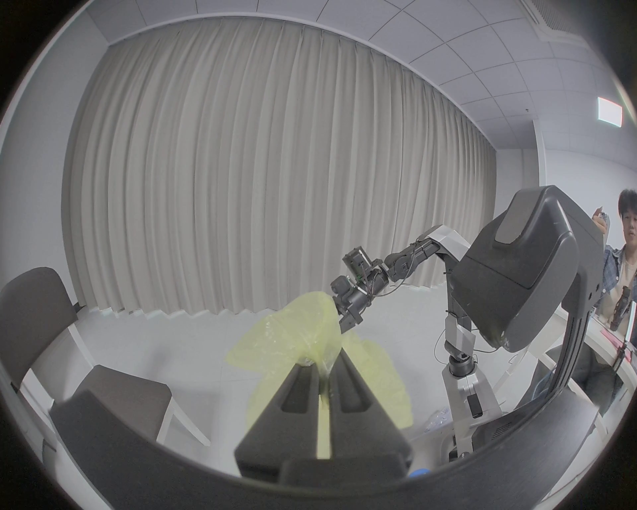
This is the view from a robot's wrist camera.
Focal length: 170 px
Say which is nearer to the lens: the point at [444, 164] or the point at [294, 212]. the point at [294, 212]
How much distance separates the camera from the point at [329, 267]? 1.53 m
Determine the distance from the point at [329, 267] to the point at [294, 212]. 0.57 m
